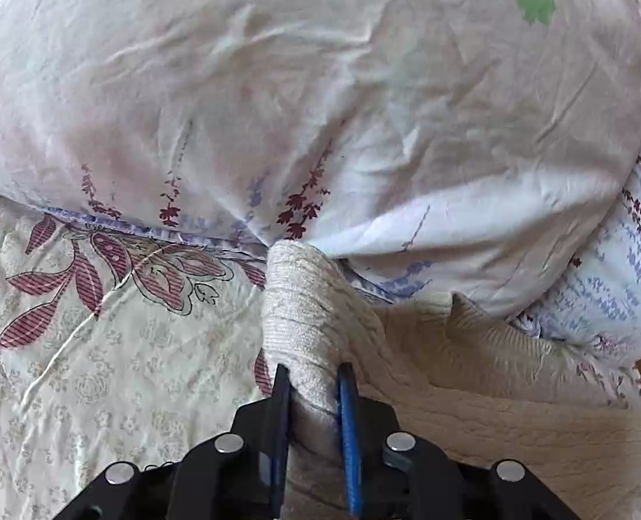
Query: Give me the depth of point (83, 217). I need it in centimetres.
Result: Approximately 16 cm.
Query: What's the camera's distance to point (499, 26) in centimetres?
Result: Approximately 11 cm.
Query: Find the distance between point (619, 249) and the camera. I need it in centimetres.
Result: Approximately 26 cm.
Query: Point (89, 224) is how far from the camera in centimetres?
Result: Approximately 17 cm.
Query: What's the camera depth reading for point (590, 101) in centimetres?
Result: Approximately 14 cm.
Query: Depth estimate for point (217, 180), please. I need it in centimetres.
Result: Approximately 15 cm.
Query: what's the real distance point (590, 101) to point (499, 26)
I need it in centimetres.
Result: Approximately 8 cm.
